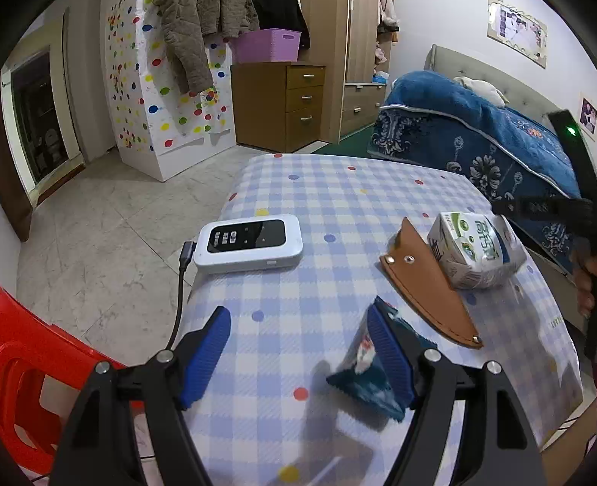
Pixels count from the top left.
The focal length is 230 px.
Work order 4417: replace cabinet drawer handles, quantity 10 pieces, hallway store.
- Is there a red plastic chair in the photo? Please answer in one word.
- Yes
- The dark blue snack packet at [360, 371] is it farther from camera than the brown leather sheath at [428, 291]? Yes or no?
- no
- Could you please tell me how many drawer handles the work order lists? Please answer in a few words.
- 10 pieces
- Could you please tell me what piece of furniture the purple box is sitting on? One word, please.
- Cabinet
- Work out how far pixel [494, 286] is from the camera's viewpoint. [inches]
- ~7.3 inches
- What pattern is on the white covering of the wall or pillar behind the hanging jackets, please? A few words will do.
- Multicoloured polka dots
